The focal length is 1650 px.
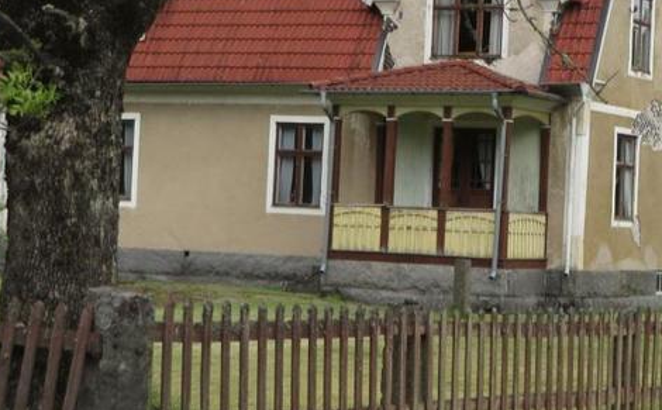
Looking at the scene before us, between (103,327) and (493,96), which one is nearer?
(103,327)

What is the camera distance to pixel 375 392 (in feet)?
43.2

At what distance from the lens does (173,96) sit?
3051cm

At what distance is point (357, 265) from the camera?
28.3 meters

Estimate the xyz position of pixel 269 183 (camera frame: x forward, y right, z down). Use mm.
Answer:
(29859, -1104, -383)

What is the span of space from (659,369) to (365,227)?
12431 millimetres

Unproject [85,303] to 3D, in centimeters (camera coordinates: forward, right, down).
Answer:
(1167, -172, 69)

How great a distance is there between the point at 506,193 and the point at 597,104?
2.28 meters

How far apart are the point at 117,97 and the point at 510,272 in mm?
16052

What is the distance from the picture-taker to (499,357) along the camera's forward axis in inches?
564

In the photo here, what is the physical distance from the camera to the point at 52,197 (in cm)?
1183

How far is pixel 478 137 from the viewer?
29330 mm

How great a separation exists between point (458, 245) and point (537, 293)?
1.65 m

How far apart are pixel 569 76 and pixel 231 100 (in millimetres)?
6548

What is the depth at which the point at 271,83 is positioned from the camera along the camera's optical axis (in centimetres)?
2921

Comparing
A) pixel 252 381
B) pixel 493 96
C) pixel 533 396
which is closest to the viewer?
pixel 533 396

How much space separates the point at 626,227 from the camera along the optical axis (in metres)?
29.7

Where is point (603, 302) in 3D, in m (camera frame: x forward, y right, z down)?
(28.94, 4.82, 1.72)

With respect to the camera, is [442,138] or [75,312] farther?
[442,138]

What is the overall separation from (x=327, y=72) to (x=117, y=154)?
55.7 ft

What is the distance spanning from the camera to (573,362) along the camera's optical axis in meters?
15.0

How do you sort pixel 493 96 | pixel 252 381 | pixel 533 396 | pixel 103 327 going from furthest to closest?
pixel 493 96, pixel 252 381, pixel 533 396, pixel 103 327

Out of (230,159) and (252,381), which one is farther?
(230,159)
